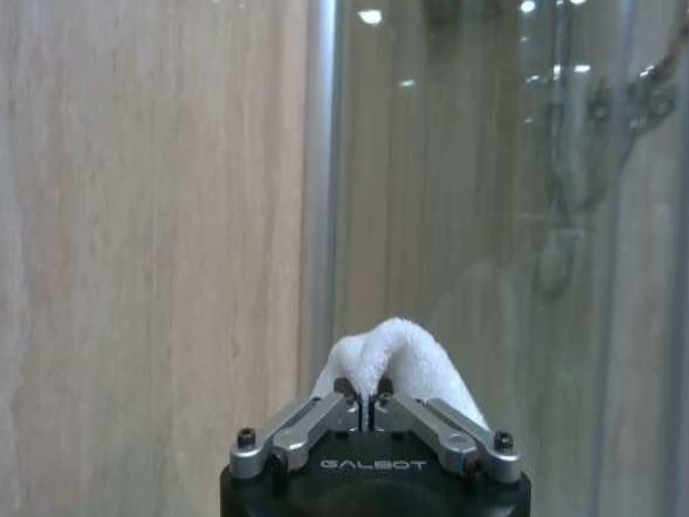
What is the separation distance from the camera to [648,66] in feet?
1.332

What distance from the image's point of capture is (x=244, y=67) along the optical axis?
389mm

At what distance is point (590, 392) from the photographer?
0.432 m

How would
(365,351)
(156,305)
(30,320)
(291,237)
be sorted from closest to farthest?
(365,351), (30,320), (156,305), (291,237)

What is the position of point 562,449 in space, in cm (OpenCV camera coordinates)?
(25.6, 16.8, 44.7)

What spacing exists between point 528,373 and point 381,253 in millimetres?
215

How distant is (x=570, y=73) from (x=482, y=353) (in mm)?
270

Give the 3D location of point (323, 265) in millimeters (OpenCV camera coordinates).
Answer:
(-28, 7, 518)

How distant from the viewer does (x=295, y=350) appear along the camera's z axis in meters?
0.507

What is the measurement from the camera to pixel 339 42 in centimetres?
52.2

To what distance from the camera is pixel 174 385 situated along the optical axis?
1.104 ft

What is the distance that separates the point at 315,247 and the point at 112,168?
0.913ft

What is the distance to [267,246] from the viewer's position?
44.0 centimetres

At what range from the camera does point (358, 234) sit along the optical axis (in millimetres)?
532

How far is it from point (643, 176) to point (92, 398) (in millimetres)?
535

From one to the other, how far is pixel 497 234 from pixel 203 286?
0.349 m

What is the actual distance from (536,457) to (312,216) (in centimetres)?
35.7

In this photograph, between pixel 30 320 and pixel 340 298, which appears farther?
pixel 340 298

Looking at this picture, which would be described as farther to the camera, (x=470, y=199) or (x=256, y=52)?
(x=470, y=199)

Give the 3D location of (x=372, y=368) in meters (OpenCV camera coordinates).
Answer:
(0.012, 0.036, 0.167)

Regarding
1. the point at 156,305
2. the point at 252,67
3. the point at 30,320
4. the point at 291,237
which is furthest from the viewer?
the point at 291,237

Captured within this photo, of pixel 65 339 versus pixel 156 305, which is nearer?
pixel 65 339

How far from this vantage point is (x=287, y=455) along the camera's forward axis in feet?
0.395
